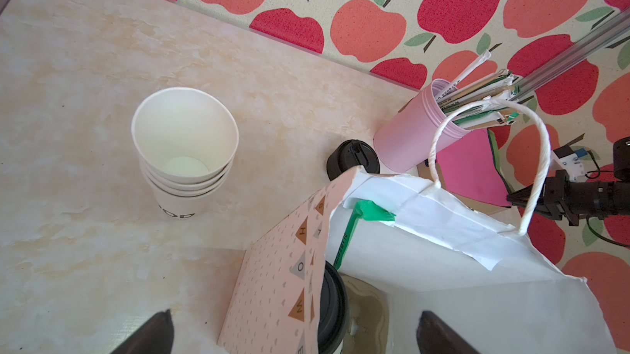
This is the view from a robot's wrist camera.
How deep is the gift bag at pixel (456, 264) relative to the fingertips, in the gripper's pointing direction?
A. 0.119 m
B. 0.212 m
A
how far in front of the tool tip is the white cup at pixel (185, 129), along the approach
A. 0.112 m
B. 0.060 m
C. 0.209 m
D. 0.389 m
C
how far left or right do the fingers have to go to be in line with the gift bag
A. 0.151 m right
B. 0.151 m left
A
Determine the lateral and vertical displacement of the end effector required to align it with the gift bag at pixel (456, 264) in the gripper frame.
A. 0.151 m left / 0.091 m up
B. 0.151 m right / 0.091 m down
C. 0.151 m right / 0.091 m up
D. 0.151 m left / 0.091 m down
B
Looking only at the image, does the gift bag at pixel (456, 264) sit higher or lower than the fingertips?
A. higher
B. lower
A
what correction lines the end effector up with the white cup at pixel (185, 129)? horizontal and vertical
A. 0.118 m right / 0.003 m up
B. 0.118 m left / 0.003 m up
B
